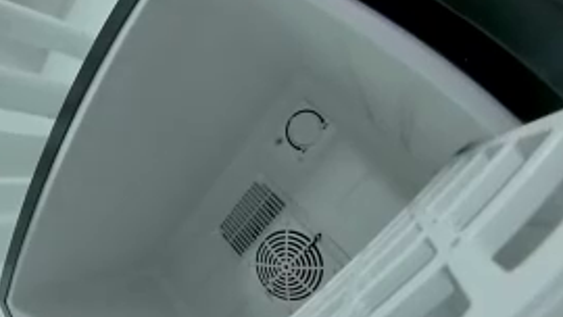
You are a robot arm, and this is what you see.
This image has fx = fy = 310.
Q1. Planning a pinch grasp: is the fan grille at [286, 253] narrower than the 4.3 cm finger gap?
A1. no

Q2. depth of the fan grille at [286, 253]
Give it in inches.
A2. The camera sees the fan grille at [286, 253] at a depth of 13.5 in.

